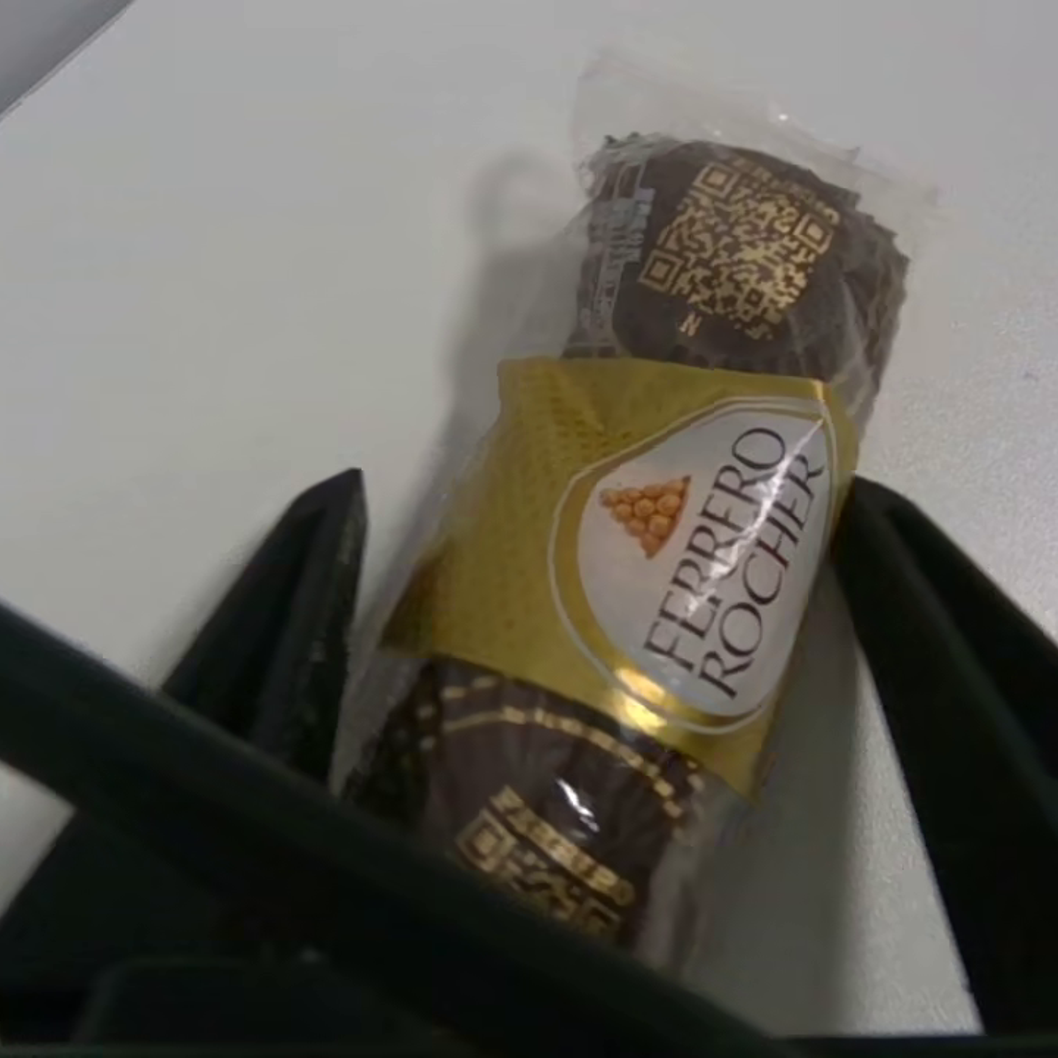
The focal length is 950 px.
Prompt: Before the grasp: does the gold label at pixel (620,567) fit within a 5 cm grip aperture? True or false?
Response: True

Prompt: Range to the gold label at pixel (620,567)? I need it in centimeters.
Response: 9.4 cm

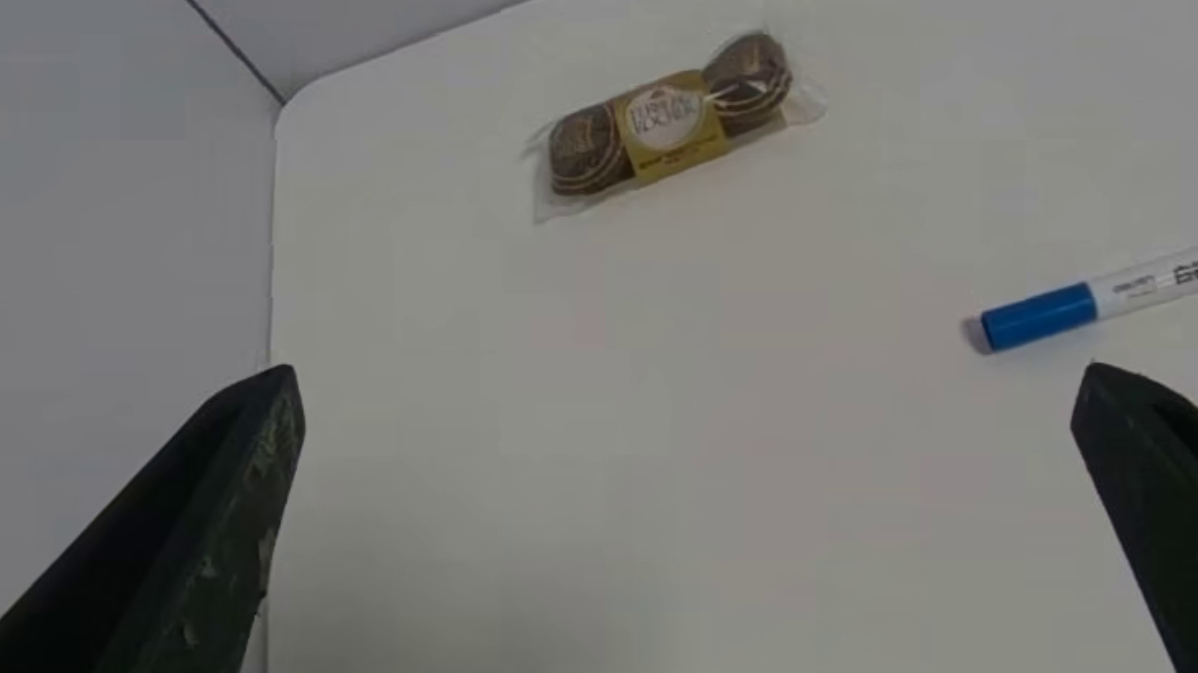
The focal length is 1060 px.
Prompt: Range to the gold label at pixel (667,122)? I need it in centimeters.
Response: 45.5 cm

